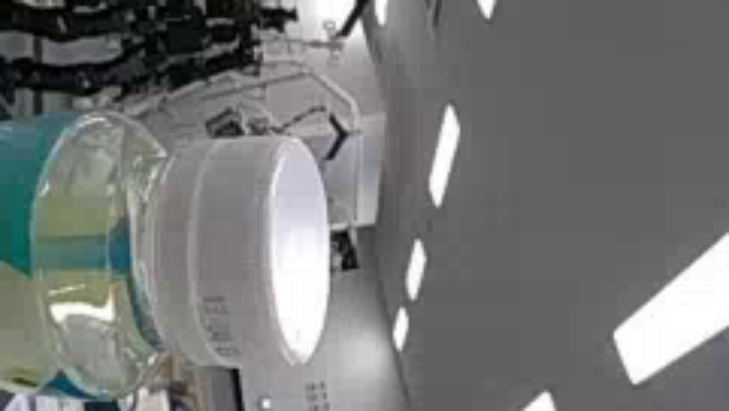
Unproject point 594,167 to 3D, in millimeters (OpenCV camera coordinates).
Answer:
(1152, -184, 3480)

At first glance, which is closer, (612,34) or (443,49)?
(612,34)

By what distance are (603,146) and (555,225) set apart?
79.4cm

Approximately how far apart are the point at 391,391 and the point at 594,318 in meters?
5.767

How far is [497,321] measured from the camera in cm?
526.3

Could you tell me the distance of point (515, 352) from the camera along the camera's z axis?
5.002 m

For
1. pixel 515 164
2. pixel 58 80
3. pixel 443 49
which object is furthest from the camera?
pixel 443 49

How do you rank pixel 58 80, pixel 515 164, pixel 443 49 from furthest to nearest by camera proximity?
pixel 443 49, pixel 515 164, pixel 58 80

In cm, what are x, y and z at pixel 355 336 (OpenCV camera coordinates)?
(-14.7, 186.7, 920.6)

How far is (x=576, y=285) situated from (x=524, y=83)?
126.8cm

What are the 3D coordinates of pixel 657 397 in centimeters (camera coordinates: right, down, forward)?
(136.6, 90.8, 315.6)

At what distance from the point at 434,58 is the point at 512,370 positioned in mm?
2713

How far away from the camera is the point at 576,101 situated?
141.17 inches

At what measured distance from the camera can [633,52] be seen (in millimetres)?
3030

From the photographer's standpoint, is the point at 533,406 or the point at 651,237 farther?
the point at 533,406

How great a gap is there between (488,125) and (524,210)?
750 millimetres

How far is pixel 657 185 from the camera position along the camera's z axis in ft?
9.751

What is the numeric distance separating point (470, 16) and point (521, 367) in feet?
8.475

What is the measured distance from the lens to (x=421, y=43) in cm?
614.4

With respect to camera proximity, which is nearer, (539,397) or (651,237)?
(651,237)

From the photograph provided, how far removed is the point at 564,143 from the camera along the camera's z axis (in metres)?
3.802

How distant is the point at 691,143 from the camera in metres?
2.716

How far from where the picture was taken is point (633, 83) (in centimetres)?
305.5
